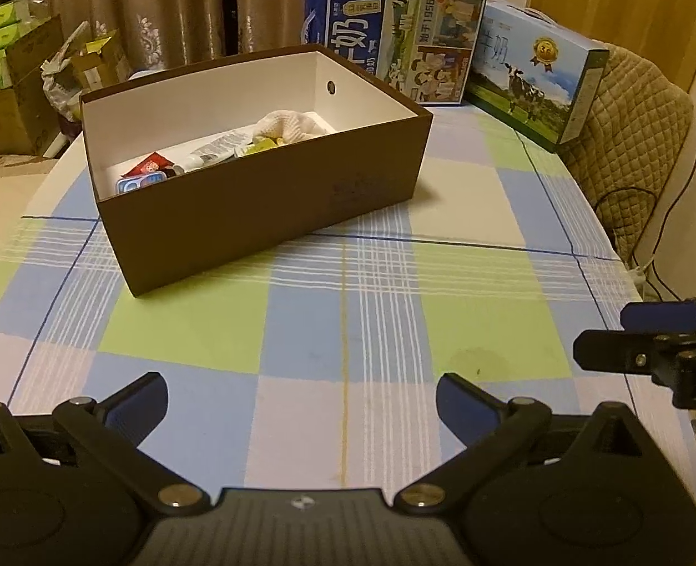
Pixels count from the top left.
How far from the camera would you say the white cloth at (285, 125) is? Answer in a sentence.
The white cloth at (285, 125) appears at a camera distance of 48.2 centimeters.
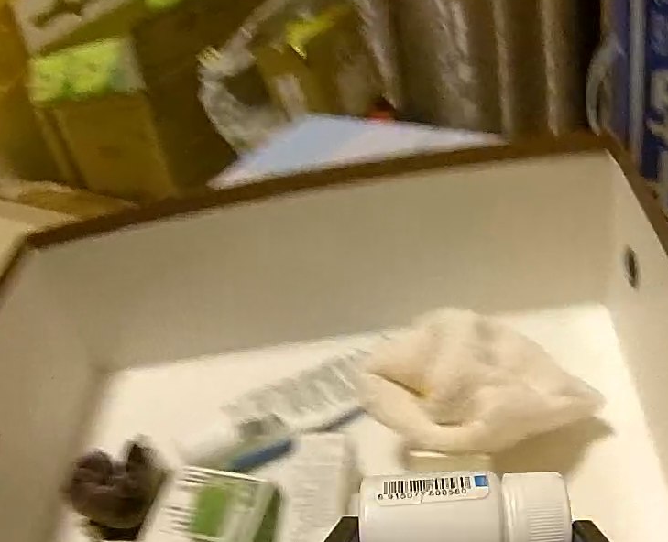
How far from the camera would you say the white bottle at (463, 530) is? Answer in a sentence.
The white bottle at (463, 530) appears at a camera distance of 12.2 centimeters.
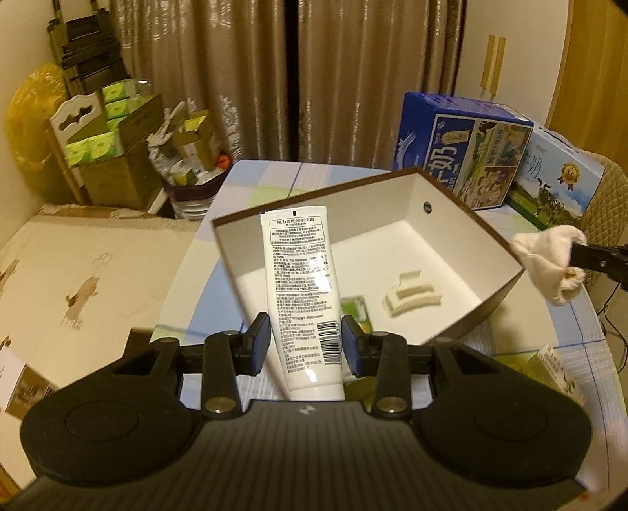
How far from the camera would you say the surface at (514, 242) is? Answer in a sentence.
The surface at (514, 242) appears at a camera distance of 21.5 centimeters.
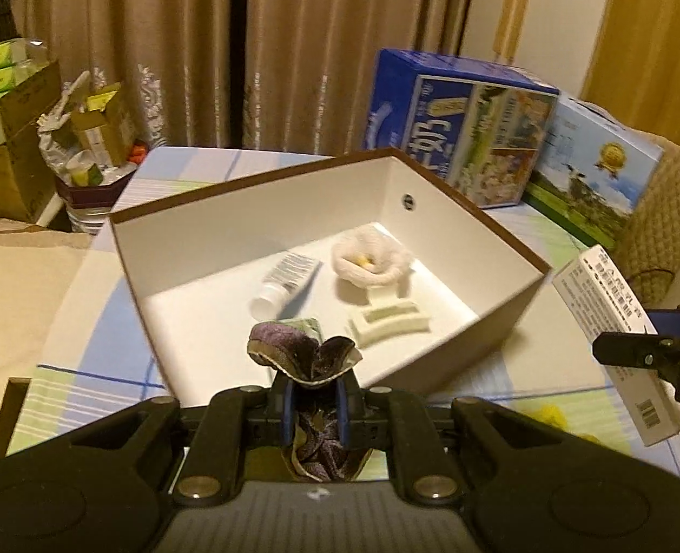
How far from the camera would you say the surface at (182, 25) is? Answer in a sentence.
The surface at (182, 25) appears at a camera distance of 118.2 centimeters.
